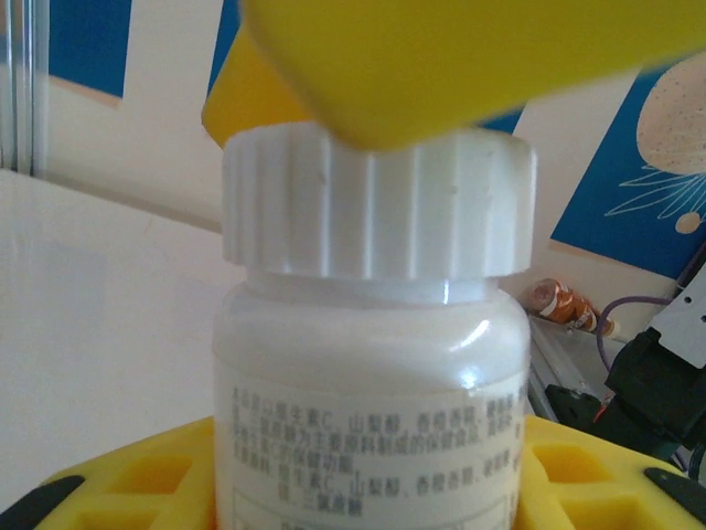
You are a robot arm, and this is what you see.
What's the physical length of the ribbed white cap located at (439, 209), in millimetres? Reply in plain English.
Tip to tip, the ribbed white cap located at (439, 209) measures about 46 millimeters.

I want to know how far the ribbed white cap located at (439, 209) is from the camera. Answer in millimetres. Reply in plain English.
The camera's distance to the ribbed white cap located at (439, 209) comes out to 55 millimeters.

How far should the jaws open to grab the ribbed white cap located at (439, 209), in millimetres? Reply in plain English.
The width of the ribbed white cap located at (439, 209) is 15 millimeters.

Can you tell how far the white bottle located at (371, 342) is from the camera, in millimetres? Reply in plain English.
The distance between the lens and the white bottle located at (371, 342) is 54 millimeters.

